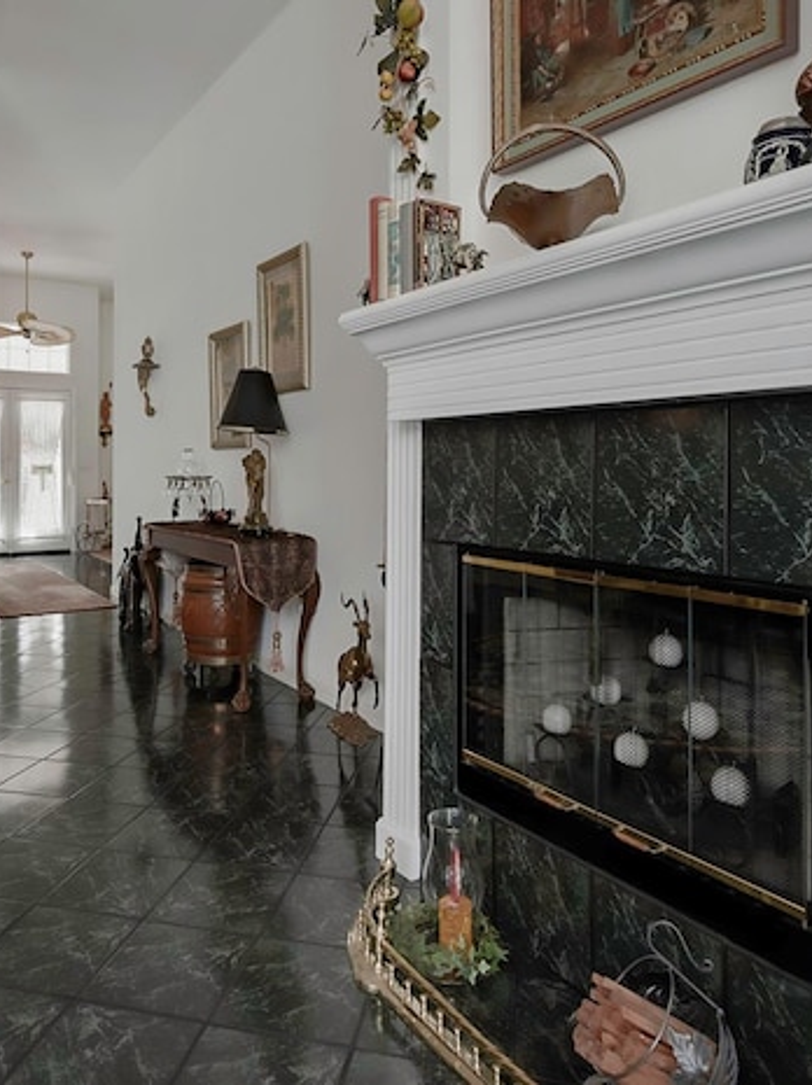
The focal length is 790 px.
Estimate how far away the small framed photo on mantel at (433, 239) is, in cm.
207.8
